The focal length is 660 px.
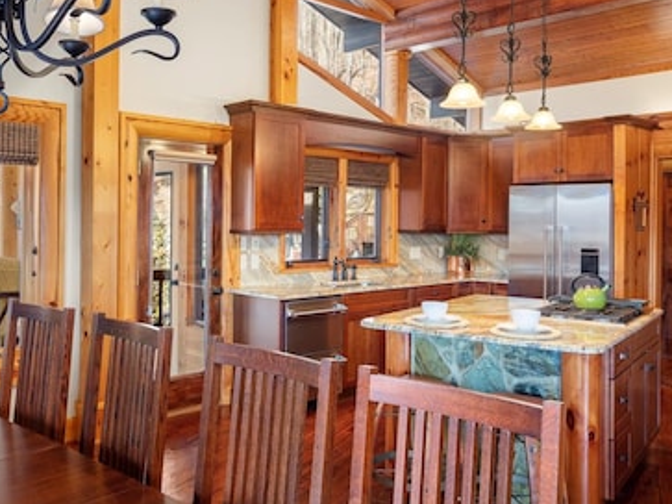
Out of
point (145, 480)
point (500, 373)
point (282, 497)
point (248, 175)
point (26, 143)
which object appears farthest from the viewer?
point (248, 175)

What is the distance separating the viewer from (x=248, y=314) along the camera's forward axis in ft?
15.9

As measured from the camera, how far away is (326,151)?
5.59m

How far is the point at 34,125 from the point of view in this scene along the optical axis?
385cm

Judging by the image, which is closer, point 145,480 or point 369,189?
point 145,480

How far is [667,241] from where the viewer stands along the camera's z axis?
7.16 m

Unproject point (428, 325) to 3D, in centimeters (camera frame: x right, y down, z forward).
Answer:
(44, 34, 317)

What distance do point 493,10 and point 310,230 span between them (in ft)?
8.22

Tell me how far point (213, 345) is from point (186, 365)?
3104mm

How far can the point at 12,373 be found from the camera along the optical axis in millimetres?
2410

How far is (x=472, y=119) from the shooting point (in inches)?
274

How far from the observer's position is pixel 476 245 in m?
6.79

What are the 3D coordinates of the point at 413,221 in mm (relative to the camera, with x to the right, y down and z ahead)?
(734, -299, 6227)

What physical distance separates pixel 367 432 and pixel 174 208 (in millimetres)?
3440

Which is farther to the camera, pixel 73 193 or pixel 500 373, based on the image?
pixel 73 193

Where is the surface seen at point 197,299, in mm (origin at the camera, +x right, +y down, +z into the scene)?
(-994, 328, 4768)

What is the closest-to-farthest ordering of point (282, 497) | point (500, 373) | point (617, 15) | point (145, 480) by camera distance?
point (282, 497), point (145, 480), point (500, 373), point (617, 15)

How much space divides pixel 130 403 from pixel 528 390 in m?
1.92

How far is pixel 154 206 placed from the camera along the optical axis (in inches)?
176

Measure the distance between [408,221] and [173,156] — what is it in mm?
2555

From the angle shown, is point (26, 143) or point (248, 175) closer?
point (26, 143)

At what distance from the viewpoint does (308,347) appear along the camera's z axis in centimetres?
481

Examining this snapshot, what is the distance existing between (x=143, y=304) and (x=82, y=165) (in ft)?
3.32
